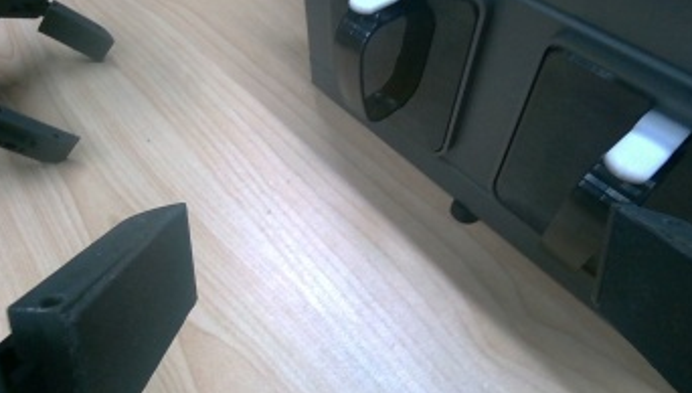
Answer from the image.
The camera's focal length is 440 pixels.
(1) Estimate the camera's range to the spot at <686, 359>. Measure in centimeters. No need to be exact. Use a full sentence.
Solution: The distance from the camera to the spot at <686, 359> comes out to 7 cm.
(2) How far does the camera sit from the spot at <421, 114> (centimeters)? No need to be exact. Use a full sentence.
Solution: From the viewpoint of this photo, the spot at <421, 114> is 19 cm away.
(3) The spot at <290, 108> is how far from the camera (centimeters)? No need to be exact. Use a full sentence.
Solution: From where the picture was taken, the spot at <290, 108> is about 26 cm away.
(4) Please report how much more distance separates the camera from the spot at <444, 130> than from the spot at <482, 23>. Measure in centimeters. No need to be exact. Use a full sentence.
Solution: Relative to the spot at <482, 23>, the spot at <444, 130> is further back by 4 cm.
